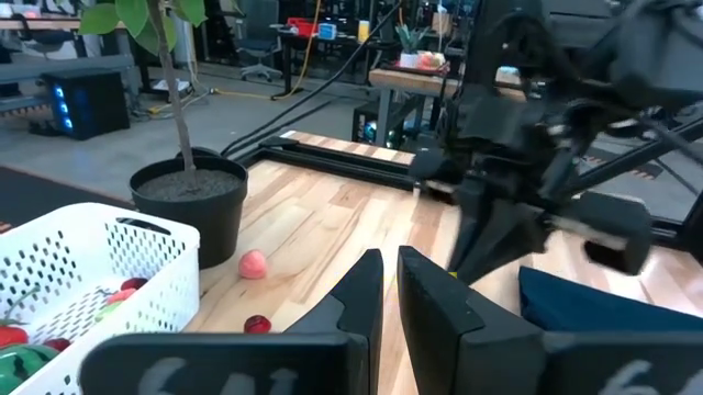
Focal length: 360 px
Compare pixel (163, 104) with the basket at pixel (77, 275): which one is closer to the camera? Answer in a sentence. Between pixel (163, 104) and the basket at pixel (77, 275), the lens is nearest to the basket at pixel (77, 275).
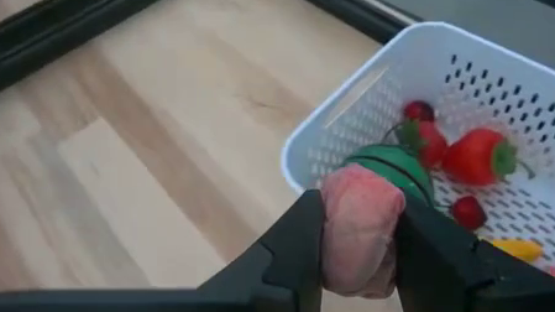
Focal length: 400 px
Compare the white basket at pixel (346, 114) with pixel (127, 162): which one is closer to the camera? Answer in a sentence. Between the white basket at pixel (346, 114) and pixel (127, 162), the lens is nearest to the white basket at pixel (346, 114).
